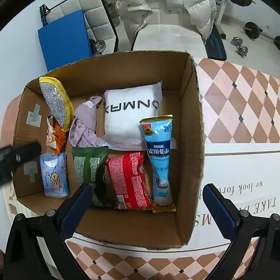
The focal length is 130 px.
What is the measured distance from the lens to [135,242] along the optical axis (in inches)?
5.16

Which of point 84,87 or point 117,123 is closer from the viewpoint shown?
point 117,123

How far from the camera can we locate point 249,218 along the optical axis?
0.166 feet

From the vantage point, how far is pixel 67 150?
274 millimetres

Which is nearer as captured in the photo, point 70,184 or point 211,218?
point 211,218

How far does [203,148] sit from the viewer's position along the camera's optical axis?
13.0 cm

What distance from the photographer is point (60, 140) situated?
0.802 ft

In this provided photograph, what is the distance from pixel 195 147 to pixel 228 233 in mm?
110

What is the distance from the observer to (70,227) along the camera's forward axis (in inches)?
2.61

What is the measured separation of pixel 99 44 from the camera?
0.682 m

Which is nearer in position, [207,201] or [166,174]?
[207,201]

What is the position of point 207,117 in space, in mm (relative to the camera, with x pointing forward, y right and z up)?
(242, 137, 48)

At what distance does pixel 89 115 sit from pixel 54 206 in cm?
19.5

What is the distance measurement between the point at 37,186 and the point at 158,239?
0.989 ft

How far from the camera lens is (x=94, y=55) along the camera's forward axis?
2.195ft

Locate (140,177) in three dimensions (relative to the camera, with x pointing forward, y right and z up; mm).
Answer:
(208, 0, -60)

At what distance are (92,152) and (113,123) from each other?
68mm

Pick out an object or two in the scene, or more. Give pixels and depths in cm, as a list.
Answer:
- tall light blue pouch [160,159]: 18.2 cm
- red printed packet [129,179]: 20.8 cm
- crumpled lilac cloth [84,127]: 23.1 cm
- white lettered cushion-like pack [132,116]: 19.5 cm
